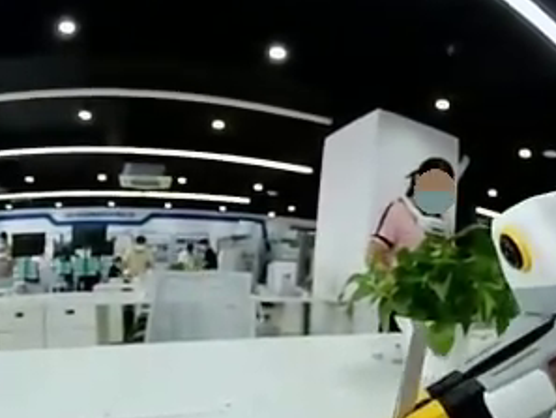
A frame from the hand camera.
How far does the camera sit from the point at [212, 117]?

14.5 feet.

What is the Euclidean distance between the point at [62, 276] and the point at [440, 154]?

My estimate is 15.4 feet.

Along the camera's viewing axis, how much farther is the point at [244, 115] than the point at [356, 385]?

My estimate is 12.0 feet.

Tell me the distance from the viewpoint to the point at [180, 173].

Around 18.0 feet.

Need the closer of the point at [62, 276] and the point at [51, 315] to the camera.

Closer: the point at [51, 315]

